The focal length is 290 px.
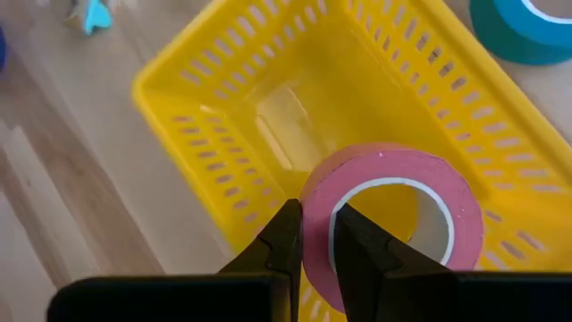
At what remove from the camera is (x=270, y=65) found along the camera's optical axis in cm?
16.2

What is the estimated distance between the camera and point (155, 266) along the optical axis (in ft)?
0.622

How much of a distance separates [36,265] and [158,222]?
4.44 inches

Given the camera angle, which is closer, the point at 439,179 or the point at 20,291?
the point at 439,179

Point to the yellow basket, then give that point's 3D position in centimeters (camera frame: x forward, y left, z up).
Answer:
[267, 106], at (16.7, 1.3, 3.2)

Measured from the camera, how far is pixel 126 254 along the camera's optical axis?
0.639 feet

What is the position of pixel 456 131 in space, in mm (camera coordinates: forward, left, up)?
(133, -76, 14)

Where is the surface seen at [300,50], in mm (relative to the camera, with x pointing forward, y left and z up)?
(162, -6, 62)

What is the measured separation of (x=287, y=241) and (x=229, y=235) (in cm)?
4.9

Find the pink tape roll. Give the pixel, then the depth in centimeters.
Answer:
(388, 215), 16.1 centimeters

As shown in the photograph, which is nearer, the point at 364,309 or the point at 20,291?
the point at 364,309

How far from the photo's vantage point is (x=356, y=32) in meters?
0.152

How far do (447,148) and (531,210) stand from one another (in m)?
0.044

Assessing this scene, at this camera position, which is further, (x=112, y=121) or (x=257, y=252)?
(x=112, y=121)

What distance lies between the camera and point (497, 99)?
95 mm

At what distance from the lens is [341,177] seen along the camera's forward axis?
10.2cm

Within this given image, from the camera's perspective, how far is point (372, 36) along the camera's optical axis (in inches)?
5.69

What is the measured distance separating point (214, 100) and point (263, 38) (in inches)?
1.68

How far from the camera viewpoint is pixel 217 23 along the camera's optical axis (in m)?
0.123
